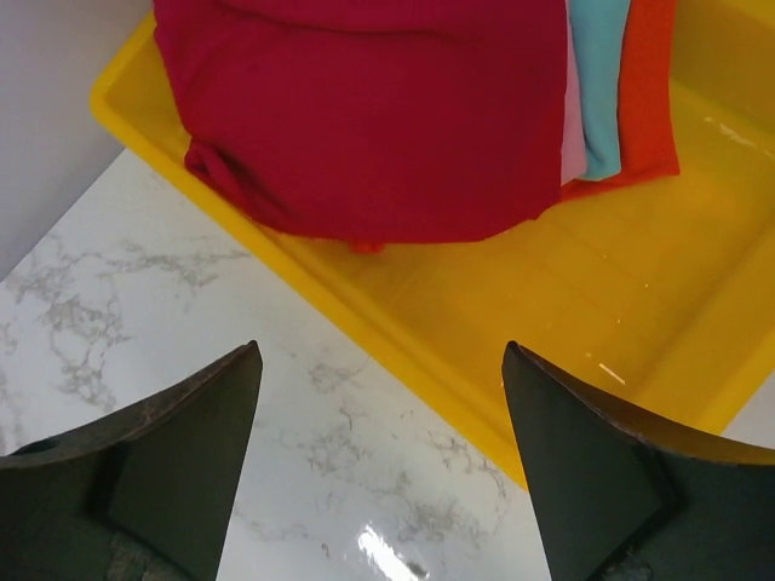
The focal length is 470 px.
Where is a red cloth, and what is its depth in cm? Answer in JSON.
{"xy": [369, 121], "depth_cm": 23.7}
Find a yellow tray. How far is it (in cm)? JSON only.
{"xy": [638, 287], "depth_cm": 26.6}
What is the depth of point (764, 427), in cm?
24.8
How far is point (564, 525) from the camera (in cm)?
10.1
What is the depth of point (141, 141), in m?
0.268
